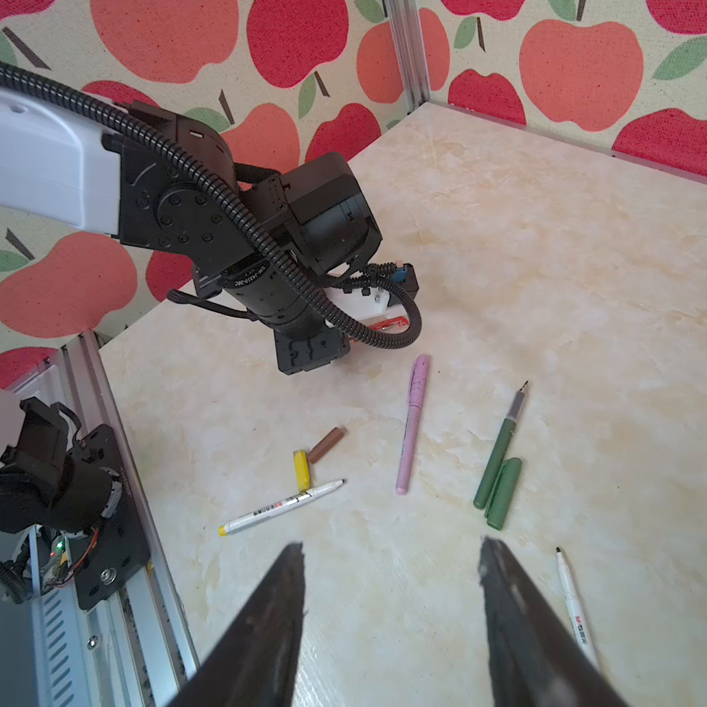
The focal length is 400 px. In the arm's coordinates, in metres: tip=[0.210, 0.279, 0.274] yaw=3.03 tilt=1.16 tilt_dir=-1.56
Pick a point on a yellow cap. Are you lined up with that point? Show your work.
Yellow cap: pixel (302, 470)
Spot straight below the gripper: (478, 636)
Error right in the image: about -0.154 m
Error up in the image: about 0.129 m
Image right, in the arm's axes = (cos(yaw), sin(yaw)) = (cos(3.03), sin(3.03)) = (-0.994, 0.111)
Image up, in the arm's axes = (-sin(yaw), cos(yaw)) = (-0.111, -0.994)
Move = error right * image right + error up * image up = -0.154 * (-0.994, 0.111) + 0.129 * (-0.111, -0.994) = (0.139, -0.145) m
New position = tip + move = (0.210, 0.279) + (0.139, -0.145) = (0.349, 0.134) m
Length of the move = sqrt(0.139^2 + (-0.145)^2) = 0.201 m
Lined up (within 0.02 m)? 0.201 >= 0.02, so no
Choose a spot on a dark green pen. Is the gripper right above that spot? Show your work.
Dark green pen: pixel (499, 452)
Spot straight below the gripper: (478, 636)
Error right in the image: about 0.037 m
Error up in the image: about 0.125 m
Image right, in the arm's axes = (cos(yaw), sin(yaw)) = (cos(3.03), sin(3.03)) = (-0.994, 0.111)
Image up, in the arm's axes = (-sin(yaw), cos(yaw)) = (-0.111, -0.994)
Move = error right * image right + error up * image up = 0.037 * (-0.994, 0.111) + 0.125 * (-0.111, -0.994) = (-0.051, -0.120) m
New position = tip + move = (0.210, 0.279) + (-0.051, -0.120) = (0.159, 0.159) m
Length of the move = sqrt((-0.051)^2 + (-0.120)^2) = 0.130 m
Lined up (within 0.02 m)? 0.130 >= 0.02, so no
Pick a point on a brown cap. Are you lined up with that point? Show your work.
Brown cap: pixel (327, 443)
Spot straight below the gripper: (478, 636)
Error right in the image: about -0.131 m
Error up in the image: about 0.153 m
Image right, in the arm's axes = (cos(yaw), sin(yaw)) = (cos(3.03), sin(3.03)) = (-0.994, 0.111)
Image up, in the arm's axes = (-sin(yaw), cos(yaw)) = (-0.111, -0.994)
Move = error right * image right + error up * image up = -0.131 * (-0.994, 0.111) + 0.153 * (-0.111, -0.994) = (0.113, -0.167) m
New position = tip + move = (0.210, 0.279) + (0.113, -0.167) = (0.323, 0.112) m
Length of the move = sqrt(0.113^2 + (-0.167)^2) = 0.202 m
Lined up (within 0.02 m)? 0.202 >= 0.02, so no
